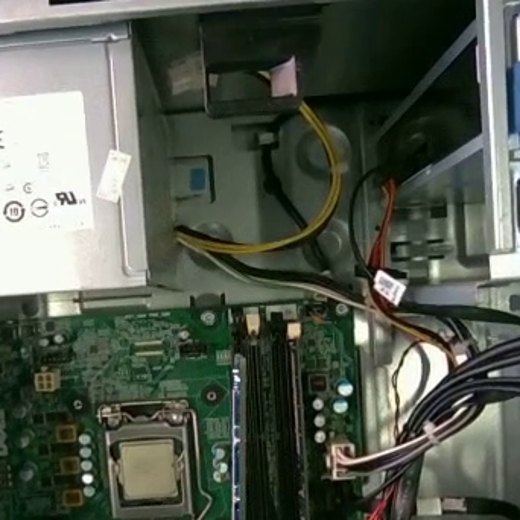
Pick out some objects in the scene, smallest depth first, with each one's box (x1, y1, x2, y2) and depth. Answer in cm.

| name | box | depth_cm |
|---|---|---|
| yellow wire | [178, 103, 342, 255] | 27.2 |
| black cable bundle | [260, 120, 331, 271] | 33.2 |

